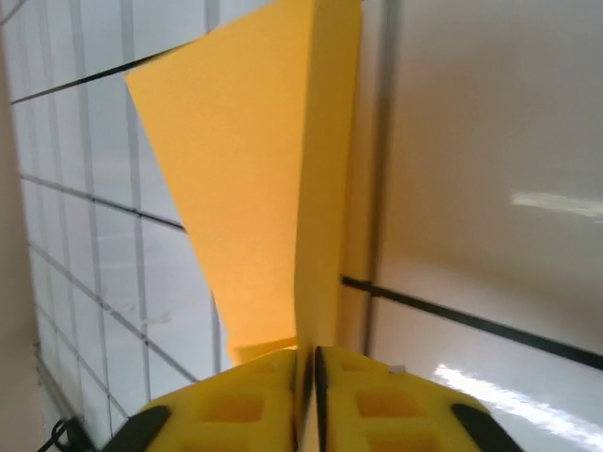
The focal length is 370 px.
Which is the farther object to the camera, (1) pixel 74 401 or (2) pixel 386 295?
(1) pixel 74 401

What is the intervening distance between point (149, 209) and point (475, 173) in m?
0.213

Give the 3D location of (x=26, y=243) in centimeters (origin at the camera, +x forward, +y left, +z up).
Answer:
(59.1, 44.0, -2.2)

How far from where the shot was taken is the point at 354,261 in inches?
5.44

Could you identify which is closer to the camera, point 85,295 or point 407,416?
point 407,416

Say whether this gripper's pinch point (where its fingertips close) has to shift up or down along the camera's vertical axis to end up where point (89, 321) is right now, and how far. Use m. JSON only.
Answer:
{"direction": "down", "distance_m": 0.062}

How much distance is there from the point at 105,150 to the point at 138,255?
92mm

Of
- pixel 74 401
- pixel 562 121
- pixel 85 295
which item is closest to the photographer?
pixel 562 121

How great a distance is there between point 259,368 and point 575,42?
0.337 ft

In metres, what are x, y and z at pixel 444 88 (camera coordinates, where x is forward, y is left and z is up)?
(0.107, -0.042, 0.041)

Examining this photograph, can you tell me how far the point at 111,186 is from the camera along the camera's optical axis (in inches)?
11.69

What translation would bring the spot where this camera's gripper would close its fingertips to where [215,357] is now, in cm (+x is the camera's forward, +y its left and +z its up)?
(12.5, 5.3, -4.0)

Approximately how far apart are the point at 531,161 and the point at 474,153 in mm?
15

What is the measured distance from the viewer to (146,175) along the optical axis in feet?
0.818

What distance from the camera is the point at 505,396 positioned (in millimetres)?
107

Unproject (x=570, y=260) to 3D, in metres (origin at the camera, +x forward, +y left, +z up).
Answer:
(0.092, -0.067, -0.008)

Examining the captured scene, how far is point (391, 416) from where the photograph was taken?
7.0cm

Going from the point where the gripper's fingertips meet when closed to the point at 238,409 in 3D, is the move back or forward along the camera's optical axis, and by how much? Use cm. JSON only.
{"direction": "back", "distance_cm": 2.3}

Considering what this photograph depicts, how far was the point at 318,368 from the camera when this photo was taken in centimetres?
7.7

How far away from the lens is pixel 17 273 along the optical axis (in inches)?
23.34

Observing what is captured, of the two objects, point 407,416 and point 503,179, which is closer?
point 407,416

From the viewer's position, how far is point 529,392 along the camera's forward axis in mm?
102

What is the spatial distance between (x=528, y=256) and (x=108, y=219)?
30.7 cm

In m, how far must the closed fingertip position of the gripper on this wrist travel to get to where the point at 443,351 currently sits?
0.050

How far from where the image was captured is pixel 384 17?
117 millimetres

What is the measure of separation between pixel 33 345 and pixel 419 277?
738 mm

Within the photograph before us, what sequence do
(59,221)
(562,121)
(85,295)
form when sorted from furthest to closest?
(59,221)
(85,295)
(562,121)
